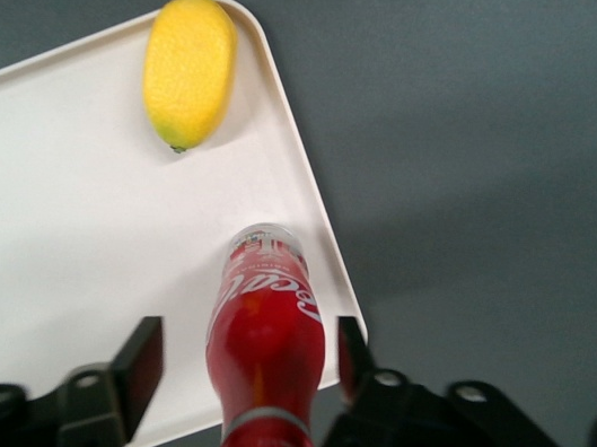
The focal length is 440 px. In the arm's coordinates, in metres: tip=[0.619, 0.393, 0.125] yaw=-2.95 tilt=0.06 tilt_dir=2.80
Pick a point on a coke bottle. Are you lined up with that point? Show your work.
Coke bottle: pixel (266, 321)
Going straight down, the gripper lands at: (244, 335)
Error right in the picture ≈ 0.009 m
Error up in the picture ≈ 0.004 m
Picture right, in the arm's axes = (cos(yaw), sin(yaw)) = (cos(-2.95), sin(-2.95)) = (-0.982, -0.190)
Picture up, in the arm's axes = (-sin(yaw), cos(yaw)) = (0.190, -0.982)
Move = error right · picture right + error up · picture up = 0.009 · (-0.982, -0.190) + 0.004 · (0.190, -0.982) = (-0.008, -0.006) m
Goal = tip + move = (0.619, 0.393) + (-0.008, -0.006) = (0.611, 0.387) m
Distance to move = √((-0.008)² + (-0.006)²) = 0.010 m
Lined up (within 0.02 m)? 0.010 < 0.02, so yes
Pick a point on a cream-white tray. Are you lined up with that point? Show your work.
Cream-white tray: pixel (41, 219)
Going straight down, the gripper lands at: (244, 335)
Error right in the picture ≈ -0.134 m
Error up in the picture ≈ 0.015 m
Picture right, in the arm's axes = (cos(yaw), sin(yaw)) = (cos(-2.95), sin(-2.95)) = (-0.982, -0.190)
Picture up, in the arm's axes = (-sin(yaw), cos(yaw)) = (0.190, -0.982)
Move = error right · picture right + error up · picture up = -0.134 · (-0.982, -0.190) + 0.015 · (0.190, -0.982) = (0.134, 0.011) m
Goal = tip + move = (0.619, 0.393) + (0.134, 0.011) = (0.753, 0.404) m
Distance to move = √(0.134² + 0.011²) = 0.134 m
Lined up (within 0.02 m)? 0.134 ≥ 0.02, so no
